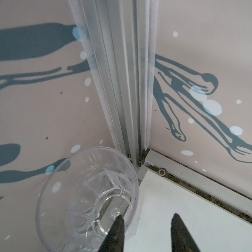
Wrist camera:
How long is a straight line from the fingertips to the frame profile at [122, 94]? Give it in mm. A rough figure will do. 102
